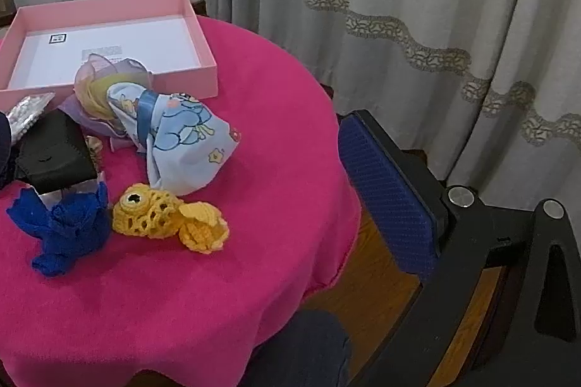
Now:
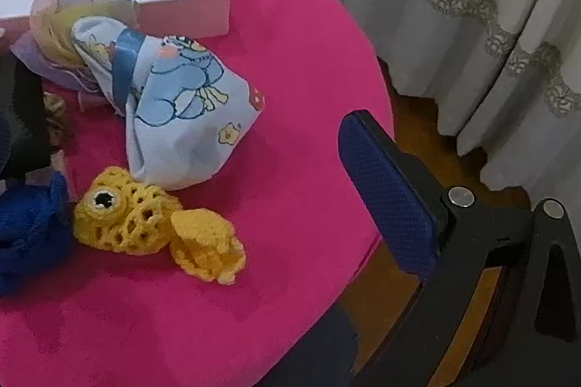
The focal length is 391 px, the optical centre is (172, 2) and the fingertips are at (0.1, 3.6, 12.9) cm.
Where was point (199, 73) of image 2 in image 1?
[194, 116]
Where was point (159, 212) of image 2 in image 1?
[171, 205]
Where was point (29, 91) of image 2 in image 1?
[76, 134]
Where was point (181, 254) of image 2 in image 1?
[186, 237]
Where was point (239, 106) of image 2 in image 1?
[222, 137]
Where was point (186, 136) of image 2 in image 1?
[187, 155]
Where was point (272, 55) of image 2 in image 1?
[250, 108]
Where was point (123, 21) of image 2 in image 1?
[143, 85]
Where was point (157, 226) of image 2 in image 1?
[170, 214]
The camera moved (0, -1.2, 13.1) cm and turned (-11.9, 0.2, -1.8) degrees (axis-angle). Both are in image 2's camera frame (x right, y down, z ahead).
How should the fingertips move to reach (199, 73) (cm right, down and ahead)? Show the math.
Same point in image 1: (194, 116)
Lens distortion: too large to triangulate
Depth by eye ≈ 23.8 cm
Right of the camera = (x - centre x) × depth / focal length = (199 - 172) × 23.8 / 391 = 1.6 cm
Down from the camera = (y - centre y) × depth / focal length = (73 - 2) × 23.8 / 391 = 4.3 cm
Offset = (right, down, depth) - fingertips = (1.6, 4.3, 23.8) - (0.1, 3.6, 12.9) = (1.5, 0.7, 10.9) cm
Between the fingers? no
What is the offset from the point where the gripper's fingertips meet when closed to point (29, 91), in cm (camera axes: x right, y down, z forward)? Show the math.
Same point in image 1: (76, 134)
Lens distortion: small
With the camera's turn undone = (76, 134) rotated by (11.9, -0.2, 1.8) degrees = (76, 45)
Shift in x = 76 - 29 = 47 px
Pixels from centre = 76 - 172 = -96 px
Depth = (focal length × move right - pixels from centre × move ahead) / shift = (391 × 0 - (-96) × 13.1) / 47 = (0 - (-1257.6)) / 47 = 1257.6 / 47 = 26.8 cm
Right of the camera ≈ -10.5 cm
Down from the camera ≈ 6.5 cm
Offset = (right, down, depth) - fingertips = (-10.5, 6.5, 26.8) - (0.1, 3.6, 12.9) = (-10.6, 2.9, 13.9) cm
Between the fingers? no
